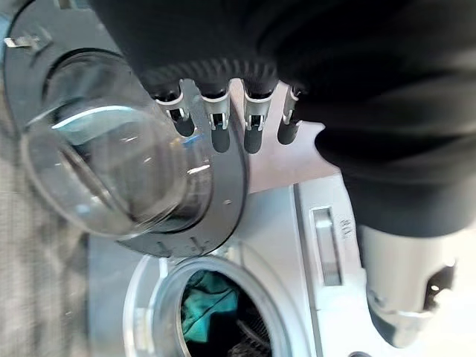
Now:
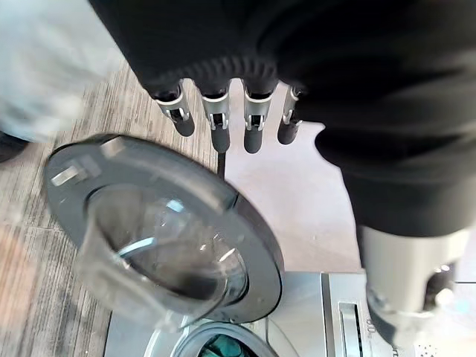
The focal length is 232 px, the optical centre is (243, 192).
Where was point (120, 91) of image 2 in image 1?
hidden
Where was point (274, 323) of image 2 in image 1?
[249, 246]
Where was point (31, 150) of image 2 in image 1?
out of view
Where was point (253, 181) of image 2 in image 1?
hidden
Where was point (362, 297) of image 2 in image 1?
[335, 203]
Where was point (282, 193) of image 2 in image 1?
hidden
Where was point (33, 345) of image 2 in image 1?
[2, 311]
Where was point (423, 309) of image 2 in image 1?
on the gripper
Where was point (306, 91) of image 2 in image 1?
on the gripper
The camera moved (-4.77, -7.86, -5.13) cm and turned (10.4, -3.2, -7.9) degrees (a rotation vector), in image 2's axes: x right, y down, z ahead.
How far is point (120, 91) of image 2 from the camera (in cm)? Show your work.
Same point in image 1: hidden, so can't triangulate
Depth ≈ 78.7 cm
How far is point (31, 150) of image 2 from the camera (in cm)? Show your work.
Same point in image 1: out of view, so can't triangulate
Depth ≈ 55.5 cm
